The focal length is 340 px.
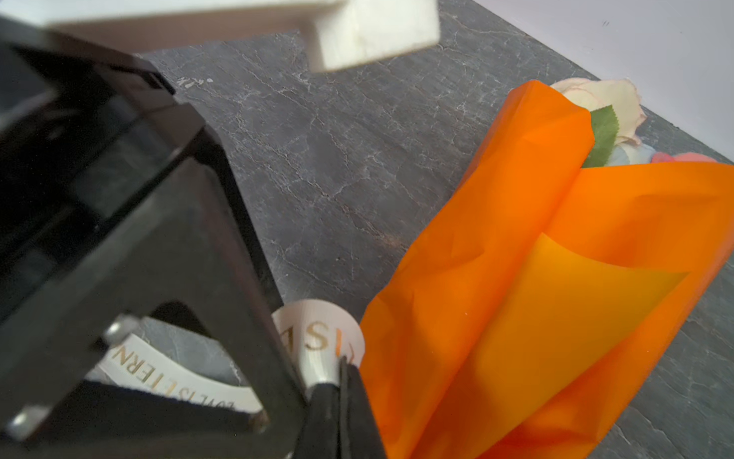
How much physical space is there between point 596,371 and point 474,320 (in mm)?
61

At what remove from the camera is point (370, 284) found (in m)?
0.259

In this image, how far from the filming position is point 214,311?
6.5cm

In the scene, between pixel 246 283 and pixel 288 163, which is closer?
pixel 246 283

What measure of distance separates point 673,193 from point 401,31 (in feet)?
0.756

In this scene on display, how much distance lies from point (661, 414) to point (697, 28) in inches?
14.57

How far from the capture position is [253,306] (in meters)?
0.071

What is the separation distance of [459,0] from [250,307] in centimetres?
56.3

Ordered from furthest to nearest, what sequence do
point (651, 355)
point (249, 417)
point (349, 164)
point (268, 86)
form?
point (268, 86) > point (349, 164) > point (651, 355) > point (249, 417)

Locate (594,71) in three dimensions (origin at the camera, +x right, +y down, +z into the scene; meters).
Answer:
(0.286, -0.190, 0.439)

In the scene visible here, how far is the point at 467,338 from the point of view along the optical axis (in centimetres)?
17.5

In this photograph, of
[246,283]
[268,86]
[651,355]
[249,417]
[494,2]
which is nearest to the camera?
[246,283]

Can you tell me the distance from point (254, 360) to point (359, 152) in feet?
0.858

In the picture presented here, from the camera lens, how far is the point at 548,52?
44.7cm

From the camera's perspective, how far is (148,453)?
0.247 feet

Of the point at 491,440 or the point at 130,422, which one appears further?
the point at 491,440

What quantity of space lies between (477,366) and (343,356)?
0.335ft

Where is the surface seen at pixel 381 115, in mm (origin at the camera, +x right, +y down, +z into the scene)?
(14, -113, 348)

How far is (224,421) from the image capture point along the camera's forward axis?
0.087 m

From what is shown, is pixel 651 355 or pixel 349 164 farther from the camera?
pixel 349 164

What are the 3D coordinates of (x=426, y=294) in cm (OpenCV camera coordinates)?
(3.1, 3.2, 19.1)

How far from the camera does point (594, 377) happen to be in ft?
0.588

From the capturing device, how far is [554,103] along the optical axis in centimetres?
24.9
